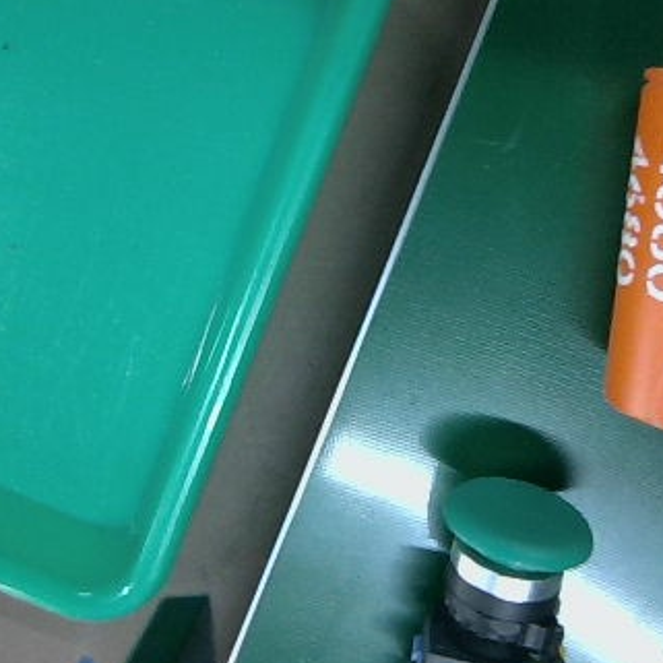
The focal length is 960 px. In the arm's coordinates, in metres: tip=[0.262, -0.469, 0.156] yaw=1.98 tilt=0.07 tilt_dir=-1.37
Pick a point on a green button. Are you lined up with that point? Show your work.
Green button: pixel (521, 527)
Where the gripper would land: (498, 449)
Error right in the image ≈ 0.006 m
Error up in the image ≈ -0.014 m
Image right, in the arm's axes = (cos(yaw), sin(yaw)) = (cos(1.98), sin(1.98)) = (-0.398, 0.917)
Image up, in the arm's axes = (-sin(yaw), cos(yaw)) = (-0.917, -0.398)
Move = error right · image right + error up · image up = 0.006 · (-0.398, 0.917) + (-0.014) · (-0.917, -0.398) = (0.010, 0.011) m
New position = tip + move = (0.262, -0.469) + (0.010, 0.011) = (0.272, -0.458) m
Distance to move = √(0.010² + 0.011²) = 0.015 m
Lined up (within 0.02 m)? 0.015 < 0.02, so yes
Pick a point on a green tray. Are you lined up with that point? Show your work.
Green tray: pixel (73, 11)
Where the gripper would land: (498, 449)
Error right in the image ≈ -0.135 m
Error up in the image ≈ 0.127 m
Image right, in the arm's axes = (cos(yaw), sin(yaw)) = (cos(1.98), sin(1.98)) = (-0.398, 0.917)
Image up, in the arm's axes = (-sin(yaw), cos(yaw)) = (-0.917, -0.398)
Move = error right · image right + error up · image up = -0.135 · (-0.398, 0.917) + 0.127 · (-0.917, -0.398) = (-0.063, -0.174) m
New position = tip + move = (0.262, -0.469) + (-0.063, -0.174) = (0.199, -0.643) m
Distance to move = √((-0.063)² + (-0.174)²) = 0.185 m
Lined up (within 0.02 m)? 0.185 ≥ 0.02, so no
